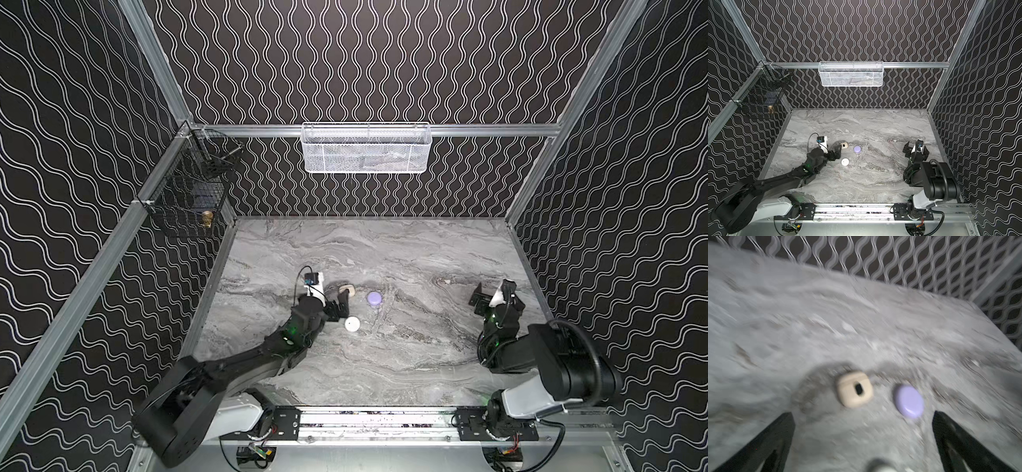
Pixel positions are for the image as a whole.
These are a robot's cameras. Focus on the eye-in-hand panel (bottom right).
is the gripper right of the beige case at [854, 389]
Yes
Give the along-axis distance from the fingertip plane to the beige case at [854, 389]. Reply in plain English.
The forward offset of the beige case at [854, 389] from the gripper's fingertips along the approach axis is 4.0in.
